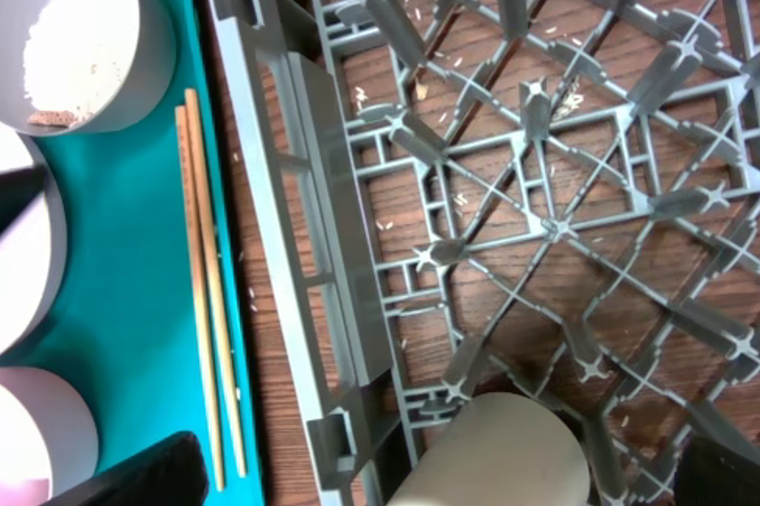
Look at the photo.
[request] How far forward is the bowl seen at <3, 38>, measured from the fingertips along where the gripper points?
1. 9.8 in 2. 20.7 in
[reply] 1
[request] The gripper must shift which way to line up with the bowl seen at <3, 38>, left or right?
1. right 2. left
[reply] 2
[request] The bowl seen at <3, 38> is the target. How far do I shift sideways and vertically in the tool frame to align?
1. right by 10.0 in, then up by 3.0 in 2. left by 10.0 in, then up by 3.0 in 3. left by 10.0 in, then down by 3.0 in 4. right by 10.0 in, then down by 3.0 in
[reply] 2
